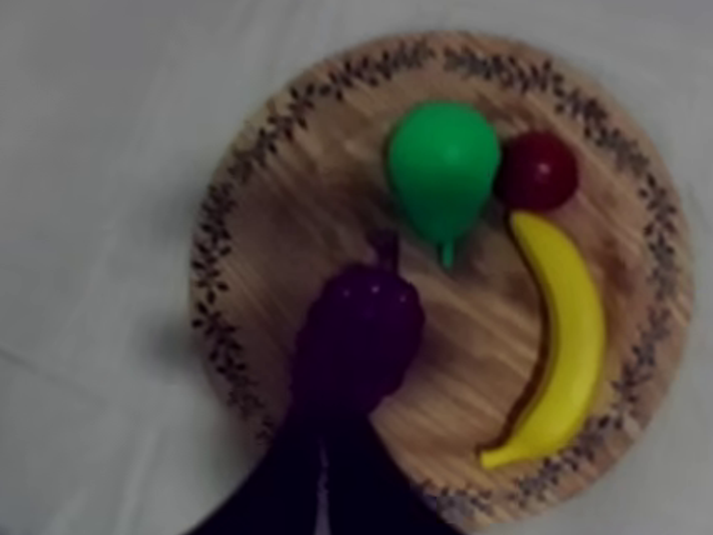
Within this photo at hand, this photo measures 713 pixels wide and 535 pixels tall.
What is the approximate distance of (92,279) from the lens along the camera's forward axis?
409mm

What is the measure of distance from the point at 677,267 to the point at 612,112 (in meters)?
0.101

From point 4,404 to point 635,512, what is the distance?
1.415ft

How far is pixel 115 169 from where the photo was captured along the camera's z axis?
1.363ft

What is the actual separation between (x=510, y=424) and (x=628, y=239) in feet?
0.427

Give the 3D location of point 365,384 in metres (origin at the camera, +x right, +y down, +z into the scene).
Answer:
(0.005, 0.061, 0.337)

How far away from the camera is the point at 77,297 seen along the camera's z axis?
16.10 inches

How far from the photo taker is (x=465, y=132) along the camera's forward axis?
33.3 centimetres

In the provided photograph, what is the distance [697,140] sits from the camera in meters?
0.366

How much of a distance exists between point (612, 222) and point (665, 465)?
15.3 centimetres

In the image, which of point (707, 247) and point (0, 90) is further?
point (0, 90)

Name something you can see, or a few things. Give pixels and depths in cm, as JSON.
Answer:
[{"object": "grapes", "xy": [355, 334], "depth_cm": 33.8}]

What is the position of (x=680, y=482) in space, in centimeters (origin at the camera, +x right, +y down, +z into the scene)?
(20.1, 13.2, 35.0)

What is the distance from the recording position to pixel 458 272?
0.379 m

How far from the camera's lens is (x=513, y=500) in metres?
0.352

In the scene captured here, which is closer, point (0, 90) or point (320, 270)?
point (320, 270)

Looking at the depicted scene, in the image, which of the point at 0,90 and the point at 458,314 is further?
the point at 0,90

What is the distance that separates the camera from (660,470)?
0.352 meters
